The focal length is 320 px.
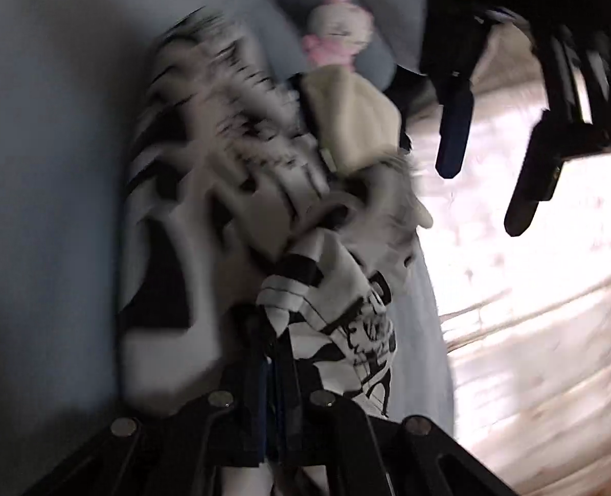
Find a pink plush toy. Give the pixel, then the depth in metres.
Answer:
[338,29], 0.556 metres

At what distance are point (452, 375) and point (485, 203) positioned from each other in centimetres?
66.2

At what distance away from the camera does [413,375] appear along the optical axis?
49.3 cm

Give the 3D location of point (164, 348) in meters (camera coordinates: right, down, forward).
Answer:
(-0.044, 0.032, 0.089)

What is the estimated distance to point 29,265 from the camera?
2.67 inches

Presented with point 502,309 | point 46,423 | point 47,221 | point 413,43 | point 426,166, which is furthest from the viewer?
point 426,166

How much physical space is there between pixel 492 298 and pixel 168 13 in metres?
1.227

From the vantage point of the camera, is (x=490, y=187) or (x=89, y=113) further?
(x=490, y=187)

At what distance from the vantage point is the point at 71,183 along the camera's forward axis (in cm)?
8.8

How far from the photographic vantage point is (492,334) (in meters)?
0.978

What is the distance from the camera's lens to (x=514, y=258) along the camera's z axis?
1.004 meters

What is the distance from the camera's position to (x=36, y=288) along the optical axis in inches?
2.65

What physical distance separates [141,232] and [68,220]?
28mm

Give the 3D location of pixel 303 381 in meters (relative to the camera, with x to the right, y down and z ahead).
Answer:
(0.000, 0.039, 0.085)

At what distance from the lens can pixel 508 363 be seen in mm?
918

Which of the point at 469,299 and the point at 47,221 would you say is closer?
the point at 47,221

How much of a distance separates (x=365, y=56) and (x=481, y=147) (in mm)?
665

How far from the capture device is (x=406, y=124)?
122.5 cm
